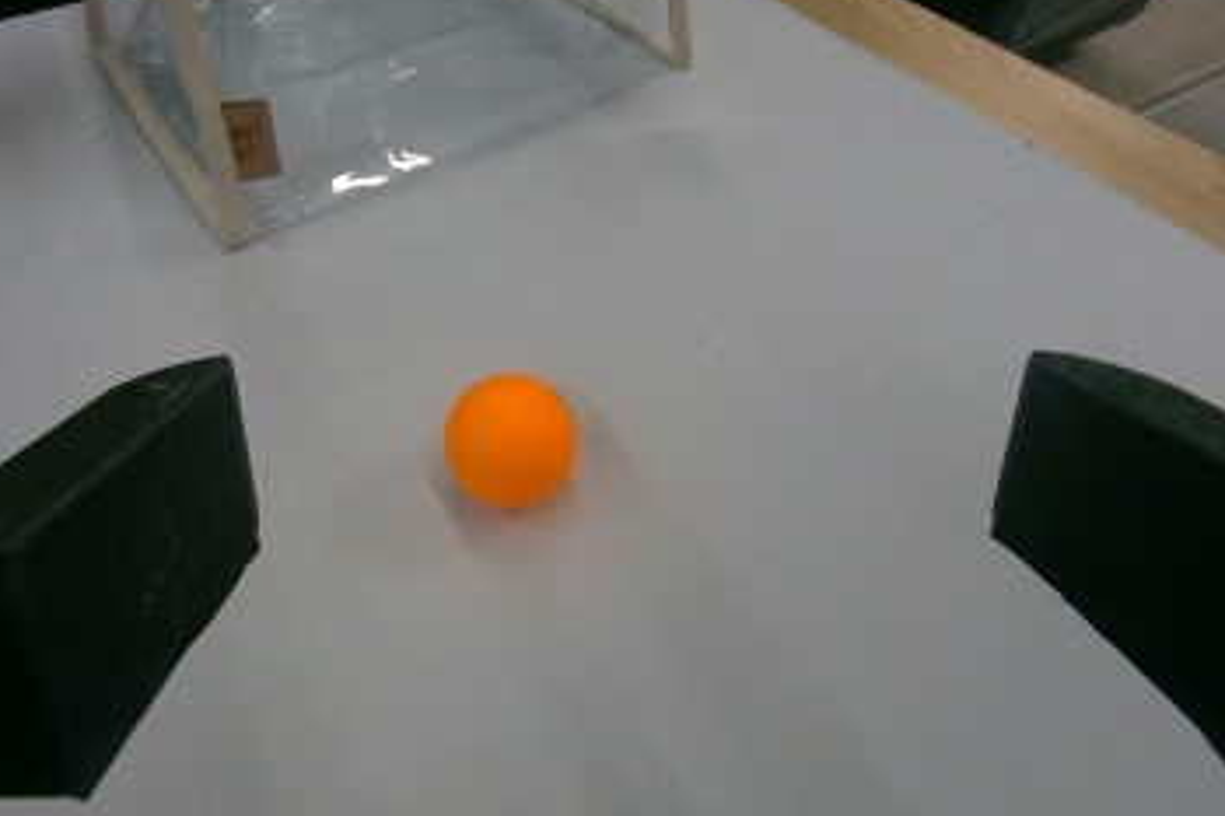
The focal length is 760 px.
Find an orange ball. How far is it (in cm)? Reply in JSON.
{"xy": [512, 422], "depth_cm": 21.6}
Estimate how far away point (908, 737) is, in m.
0.194
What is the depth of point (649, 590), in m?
0.220
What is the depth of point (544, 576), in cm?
22.4
